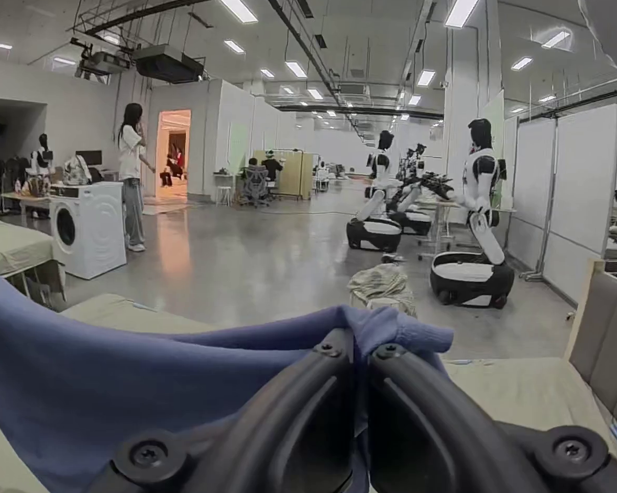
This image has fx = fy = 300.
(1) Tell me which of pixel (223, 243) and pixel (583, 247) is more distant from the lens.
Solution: pixel (223, 243)
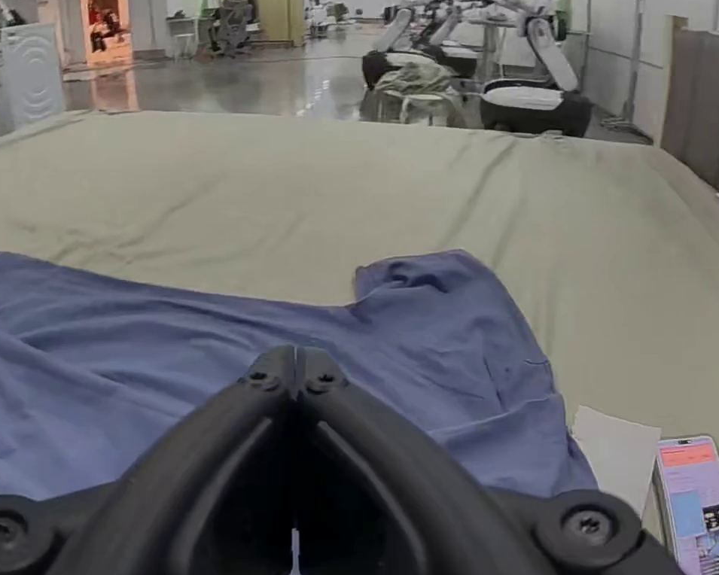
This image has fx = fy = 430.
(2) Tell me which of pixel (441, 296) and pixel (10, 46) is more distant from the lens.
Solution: pixel (10, 46)
